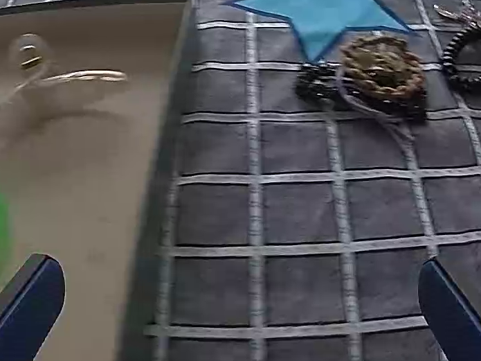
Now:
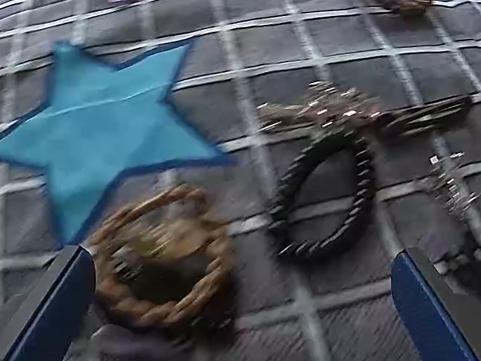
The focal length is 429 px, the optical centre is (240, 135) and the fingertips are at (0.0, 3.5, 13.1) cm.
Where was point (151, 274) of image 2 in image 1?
[379, 72]
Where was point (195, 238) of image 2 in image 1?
[401, 63]
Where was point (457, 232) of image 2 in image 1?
out of view
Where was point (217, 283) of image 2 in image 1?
[418, 84]
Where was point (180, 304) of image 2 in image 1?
[398, 88]
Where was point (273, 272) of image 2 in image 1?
[445, 92]
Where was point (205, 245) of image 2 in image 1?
[408, 67]
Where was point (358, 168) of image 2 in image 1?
out of view
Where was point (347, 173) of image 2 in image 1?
out of view
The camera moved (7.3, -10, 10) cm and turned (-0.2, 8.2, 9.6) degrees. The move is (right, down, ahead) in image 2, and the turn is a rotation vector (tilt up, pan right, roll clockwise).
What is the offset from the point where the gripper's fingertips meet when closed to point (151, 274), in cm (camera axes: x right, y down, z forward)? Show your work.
Match in image 1: (379, 72)
Lens distortion: small
With the camera's turn undone = (379, 72) rotated by (0.2, -8.2, -9.6) degrees = (302, 56)
Parallax in y = 56 - 274 = -218 px
Pixels from centre = 56 - 135 = -79 px
Depth = (focal length × move down - pixels from centre × move ahead) / parallax = (429 × (-10) - (-79) × 10) / (-218) = (-4290 - (-790)) / (-218) = -3500 / (-218) = 16.1 cm
Right of the camera ≈ -3.5 cm
Down from the camera ≈ 5.5 cm
From the fingertips = (right, down, depth) - fingertips = (-3.5, 5.5, 16.1) - (0.0, 3.5, 13.1) = (-3.5, 2.0, 3.0) cm
Between the fingers? no
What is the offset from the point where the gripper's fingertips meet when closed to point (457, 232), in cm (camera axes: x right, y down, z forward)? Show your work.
Match in image 1: out of view, so can't triangulate
Depth by eye ≈ 16.8 cm
Right of the camera ≈ 9.5 cm
Down from the camera ≈ 4.2 cm
From the fingertips = (right, down, depth) - fingertips = (9.5, 4.2, 16.8) - (0.0, 3.5, 13.1) = (9.5, 0.7, 3.7) cm
Between the fingers? no
